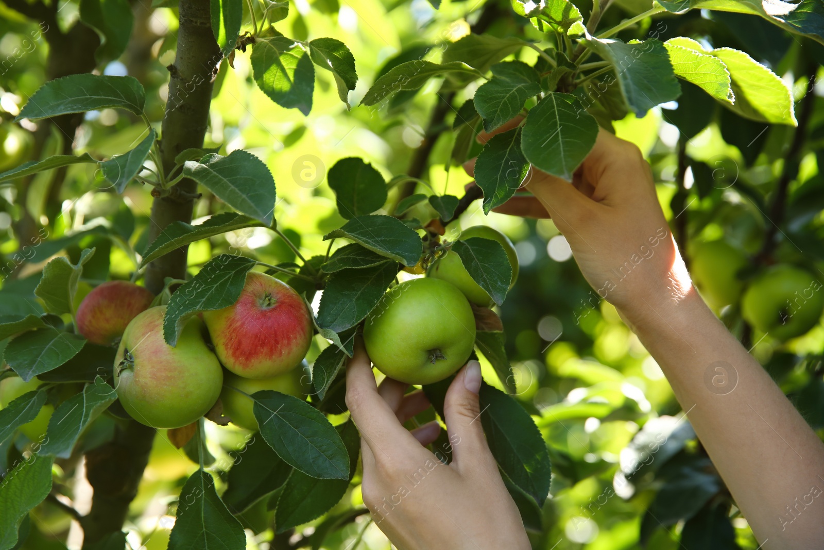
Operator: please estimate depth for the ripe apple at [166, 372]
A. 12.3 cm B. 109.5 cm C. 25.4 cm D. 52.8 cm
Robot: D. 52.8 cm
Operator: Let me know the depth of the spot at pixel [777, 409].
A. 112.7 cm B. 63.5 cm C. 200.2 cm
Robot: B. 63.5 cm
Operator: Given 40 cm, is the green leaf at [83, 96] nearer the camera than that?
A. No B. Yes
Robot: A. No
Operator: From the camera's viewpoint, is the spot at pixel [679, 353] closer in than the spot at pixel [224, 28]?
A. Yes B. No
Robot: B. No
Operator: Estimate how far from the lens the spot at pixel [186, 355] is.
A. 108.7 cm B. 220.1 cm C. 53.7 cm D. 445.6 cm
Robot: C. 53.7 cm
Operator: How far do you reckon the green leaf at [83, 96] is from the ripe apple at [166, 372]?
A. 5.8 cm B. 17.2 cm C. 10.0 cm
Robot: B. 17.2 cm
